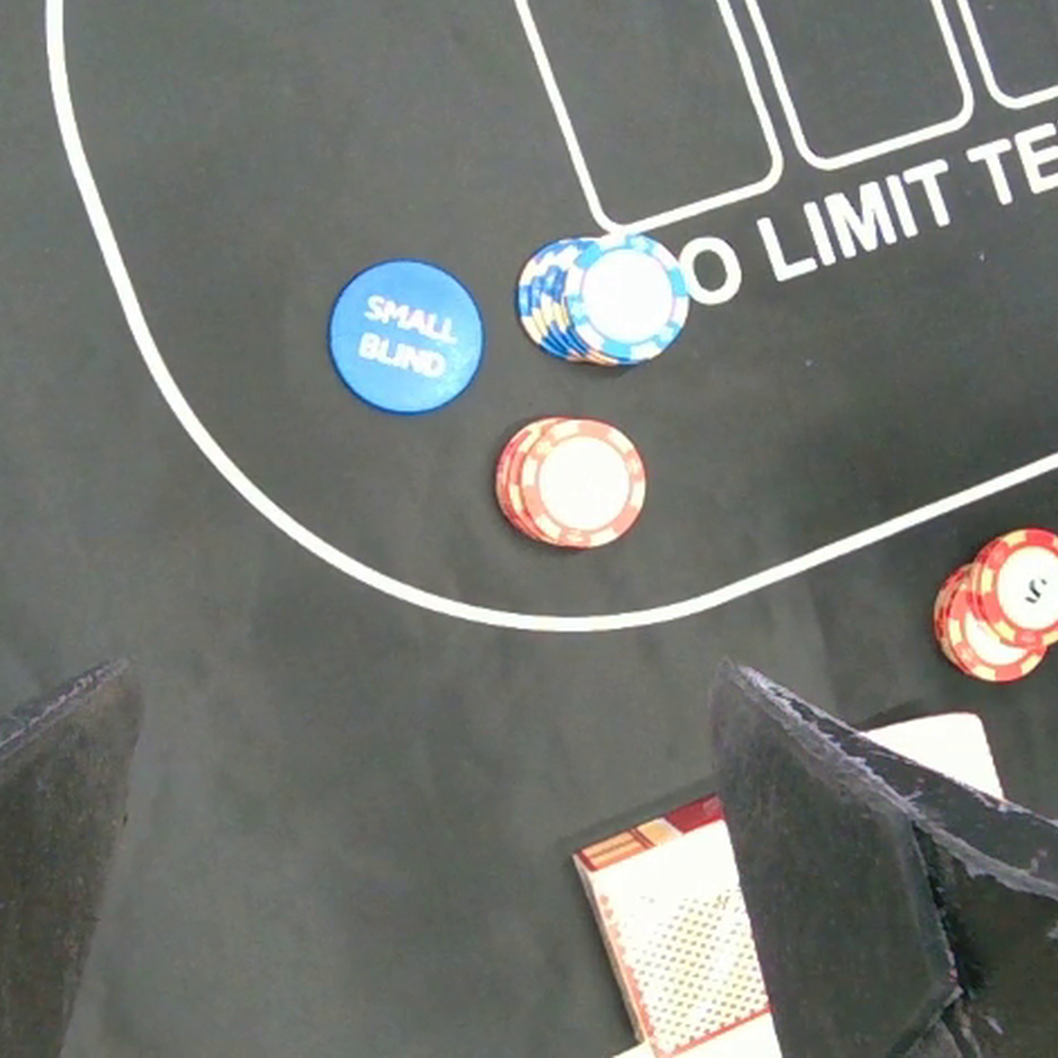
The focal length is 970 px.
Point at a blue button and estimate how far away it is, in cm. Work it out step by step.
Pixel: (403, 338)
Edges: (329, 336), (484, 336)
Size in pixels = 484 − 329 = 155 px
Physical size ≈ 4.9 cm
Distance from the camera = focal length × physical size / size in pixels = 970 × 4.9 / 155 = 30.7 cm
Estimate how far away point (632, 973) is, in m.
0.296
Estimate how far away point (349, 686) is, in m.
0.304
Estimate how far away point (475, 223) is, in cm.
31.4
